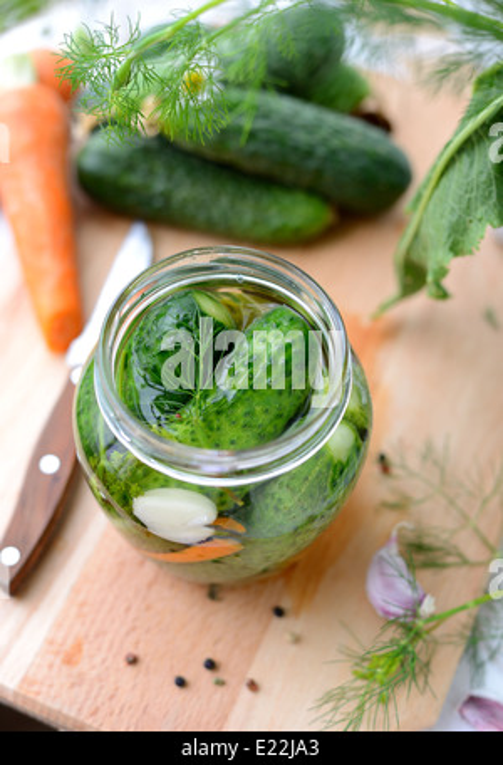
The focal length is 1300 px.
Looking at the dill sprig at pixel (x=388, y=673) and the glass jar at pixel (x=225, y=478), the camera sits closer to the glass jar.
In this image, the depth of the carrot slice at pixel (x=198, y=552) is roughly 45.7 centimetres.
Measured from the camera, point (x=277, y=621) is 51.8 centimetres away.
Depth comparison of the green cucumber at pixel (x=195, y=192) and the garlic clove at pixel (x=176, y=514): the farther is the green cucumber.
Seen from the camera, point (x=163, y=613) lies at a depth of 51.6 centimetres.
